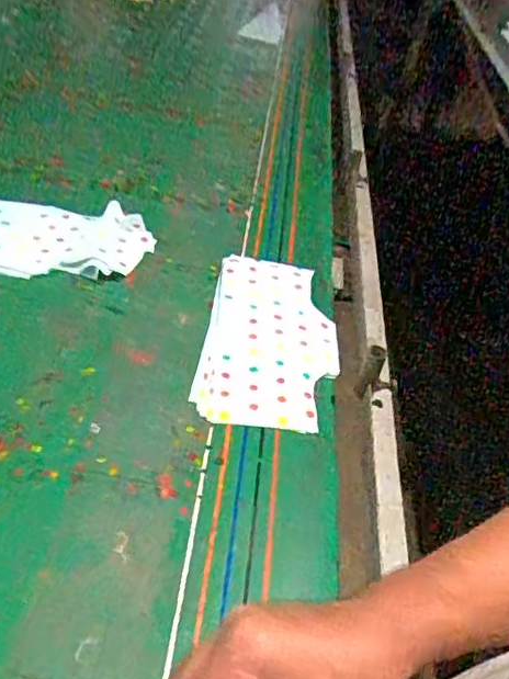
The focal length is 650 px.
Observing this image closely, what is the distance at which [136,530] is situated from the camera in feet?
1.669

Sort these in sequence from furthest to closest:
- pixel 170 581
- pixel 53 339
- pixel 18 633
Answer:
pixel 53 339 > pixel 170 581 > pixel 18 633

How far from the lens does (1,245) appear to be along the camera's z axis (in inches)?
31.57

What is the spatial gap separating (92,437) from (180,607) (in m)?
0.186

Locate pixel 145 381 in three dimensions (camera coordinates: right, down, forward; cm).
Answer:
(-11.1, 4.3, 65.1)

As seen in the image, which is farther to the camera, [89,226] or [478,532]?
[89,226]

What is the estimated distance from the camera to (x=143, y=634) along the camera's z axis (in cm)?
44.1

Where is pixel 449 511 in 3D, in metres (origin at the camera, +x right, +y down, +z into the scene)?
(0.354, 0.315, 1.155)

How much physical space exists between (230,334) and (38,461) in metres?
0.260

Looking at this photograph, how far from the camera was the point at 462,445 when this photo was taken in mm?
1133

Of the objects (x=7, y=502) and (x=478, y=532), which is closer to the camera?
(x=478, y=532)

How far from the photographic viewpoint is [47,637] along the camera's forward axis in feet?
1.409

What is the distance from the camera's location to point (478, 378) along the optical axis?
109.8 cm

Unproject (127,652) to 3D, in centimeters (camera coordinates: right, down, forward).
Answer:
(-8.8, 21.7, 42.8)

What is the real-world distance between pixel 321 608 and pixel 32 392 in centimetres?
37.7

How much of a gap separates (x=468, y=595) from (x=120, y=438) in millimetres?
335

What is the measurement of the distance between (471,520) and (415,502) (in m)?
0.102

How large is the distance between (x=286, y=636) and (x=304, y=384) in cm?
35.8

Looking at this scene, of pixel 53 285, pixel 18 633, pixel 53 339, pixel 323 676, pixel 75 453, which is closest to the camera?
pixel 323 676

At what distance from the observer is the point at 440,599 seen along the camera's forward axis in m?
0.361

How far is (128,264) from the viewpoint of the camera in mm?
808

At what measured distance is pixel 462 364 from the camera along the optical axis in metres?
1.105
